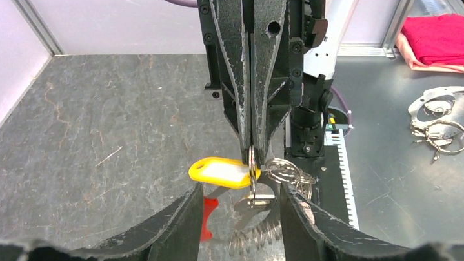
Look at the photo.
Going straight from the red cloth at pixel (445, 41) to the yellow tag at pixel (221, 172) covers thirty-four inches.
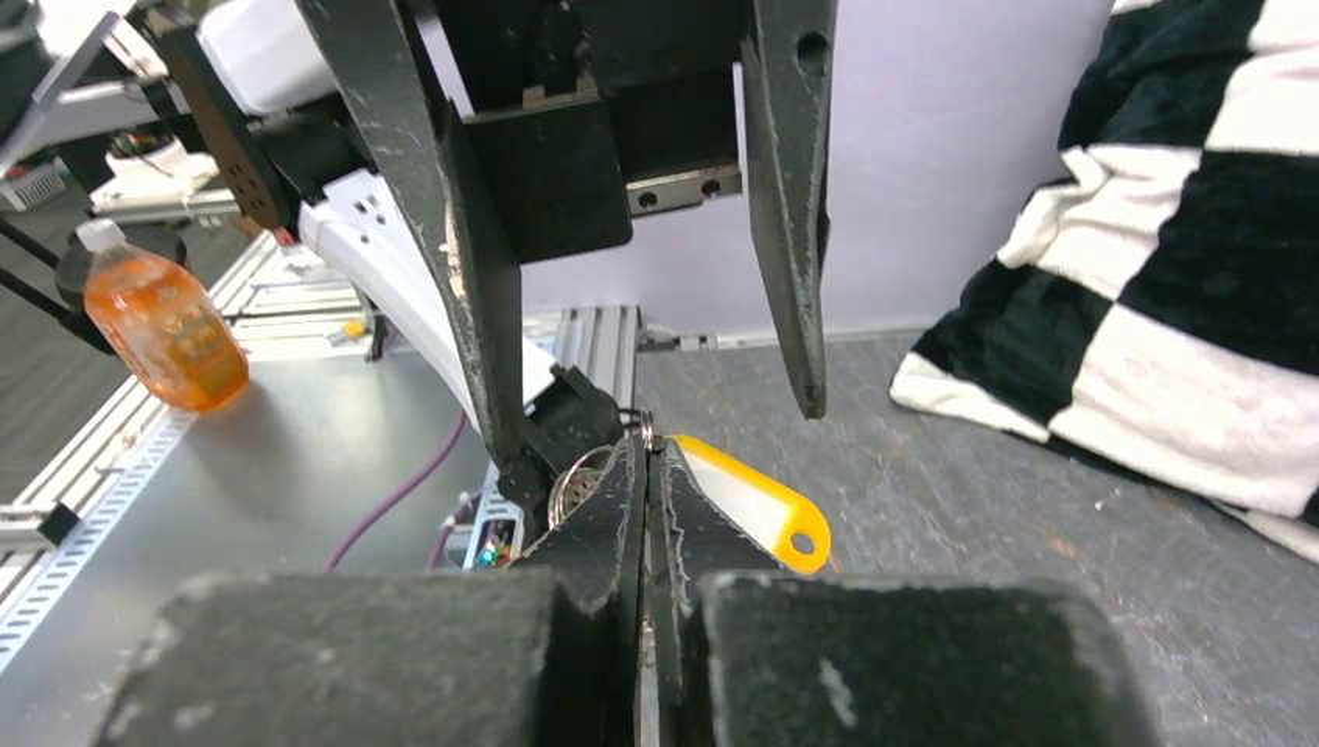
Going straight from the orange bottle at pixel (157, 319) to the yellow tag at pixel (776, 514) covers twenty-seven inches.
